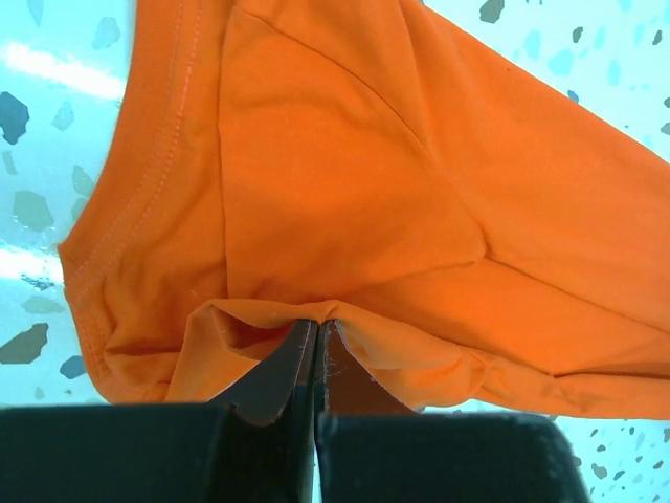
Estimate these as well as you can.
Of point (436, 306) and point (221, 286), the more remote from the camera is point (436, 306).
Of point (154, 130) and point (328, 337), the more remote from the camera is point (154, 130).
Of point (501, 118) and point (175, 146), the more remote from the camera is point (501, 118).
The direct distance between point (501, 118) and point (175, 146) works out to 200 mm.
In this image, the depth of point (218, 107) is roughly 206 mm.
